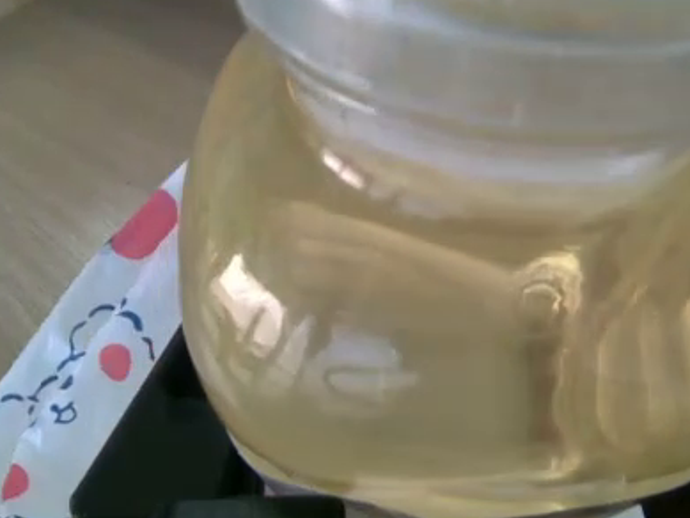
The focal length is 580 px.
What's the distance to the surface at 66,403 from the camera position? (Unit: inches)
Looks like 6.6 in.
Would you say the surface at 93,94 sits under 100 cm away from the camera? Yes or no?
yes
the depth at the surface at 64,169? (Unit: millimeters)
It's 447 mm away.
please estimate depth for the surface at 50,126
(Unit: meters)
The camera is 0.483 m from the surface at 50,126.
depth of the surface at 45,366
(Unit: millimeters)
179 mm, roughly.
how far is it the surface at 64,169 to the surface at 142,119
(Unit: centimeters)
About 7.0 cm, straight-line.
